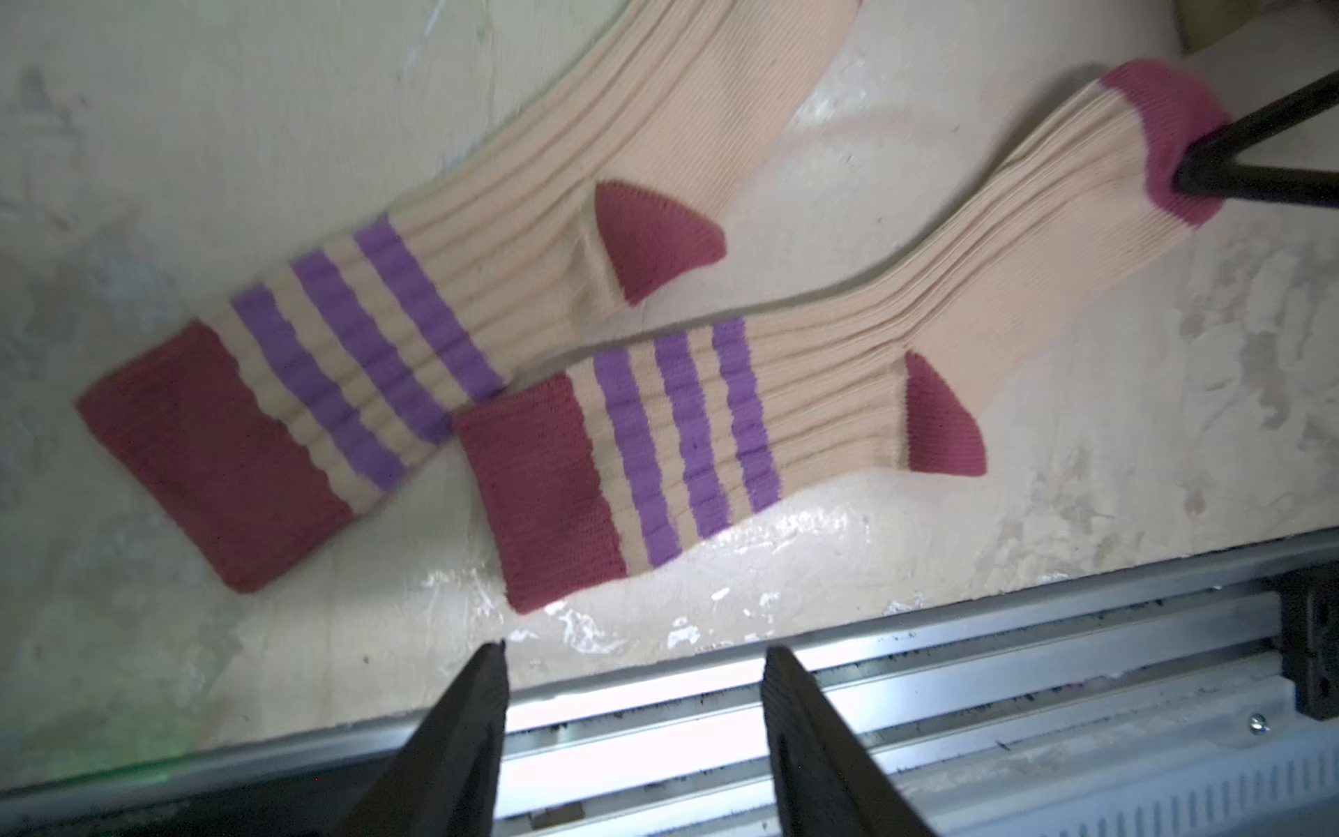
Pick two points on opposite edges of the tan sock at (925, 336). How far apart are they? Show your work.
Physical size: about 32.5 cm
Opposite edges: (502, 561), (1186, 198)
Apparent size = sqrt((1186 - 502)^2 + (561 - 198)^2) = 774 px
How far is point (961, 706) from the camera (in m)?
0.21
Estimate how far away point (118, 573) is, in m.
0.15
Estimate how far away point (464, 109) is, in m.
0.16
